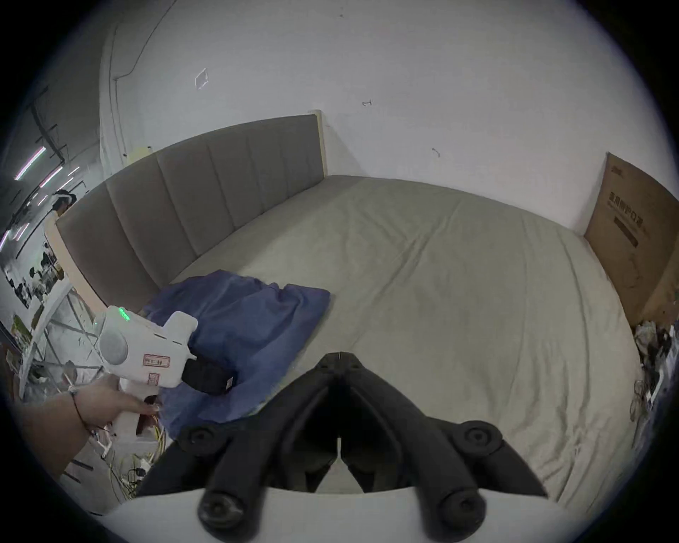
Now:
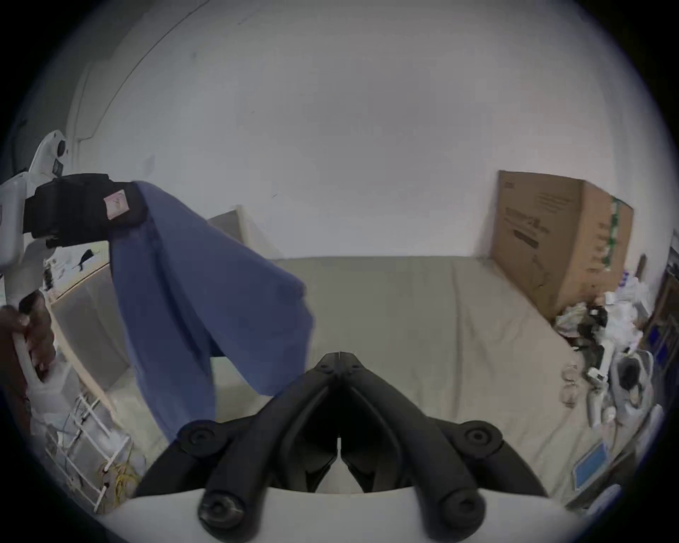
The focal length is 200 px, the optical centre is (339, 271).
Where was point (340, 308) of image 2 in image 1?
[461, 242]
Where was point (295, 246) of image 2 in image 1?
[384, 164]
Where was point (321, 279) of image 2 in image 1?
[425, 204]
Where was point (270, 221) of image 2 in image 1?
[356, 130]
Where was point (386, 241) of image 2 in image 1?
[492, 182]
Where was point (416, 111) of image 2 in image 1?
out of view
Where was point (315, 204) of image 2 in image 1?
[418, 118]
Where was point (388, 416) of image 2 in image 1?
on the gripper
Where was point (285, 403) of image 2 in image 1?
on the gripper
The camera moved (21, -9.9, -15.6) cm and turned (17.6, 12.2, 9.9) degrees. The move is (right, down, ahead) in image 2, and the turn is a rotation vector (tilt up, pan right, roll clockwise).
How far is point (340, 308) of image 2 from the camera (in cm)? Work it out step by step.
Match in image 1: (461, 242)
Lens distortion: too large to triangulate
Depth ≈ 69.1 cm
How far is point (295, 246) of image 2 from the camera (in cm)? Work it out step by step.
Match in image 1: (384, 164)
Lens distortion: too large to triangulate
Depth ≈ 118.9 cm
